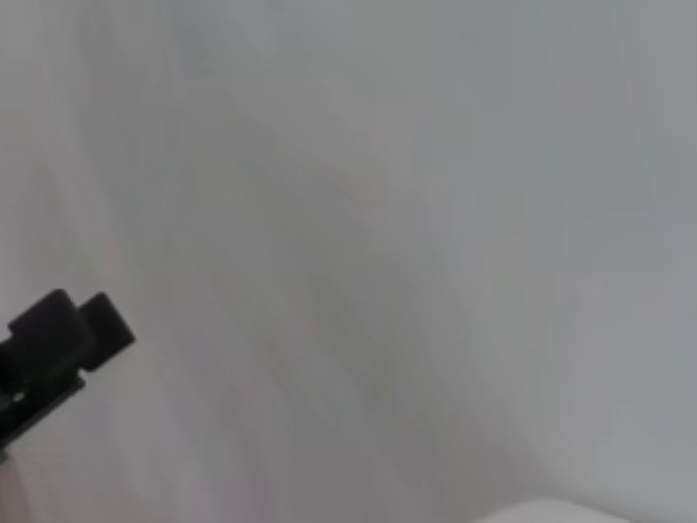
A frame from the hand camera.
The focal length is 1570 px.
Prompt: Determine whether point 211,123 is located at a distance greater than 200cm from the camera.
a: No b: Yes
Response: a

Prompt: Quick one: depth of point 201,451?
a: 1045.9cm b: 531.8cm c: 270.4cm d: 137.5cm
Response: d

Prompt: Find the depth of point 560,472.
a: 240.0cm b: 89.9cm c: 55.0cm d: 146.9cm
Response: b

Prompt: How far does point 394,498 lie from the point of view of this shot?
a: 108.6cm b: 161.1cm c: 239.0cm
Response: a

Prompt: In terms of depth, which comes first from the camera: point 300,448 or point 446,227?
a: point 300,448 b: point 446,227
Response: b

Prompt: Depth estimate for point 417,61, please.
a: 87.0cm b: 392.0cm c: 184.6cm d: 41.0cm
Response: a

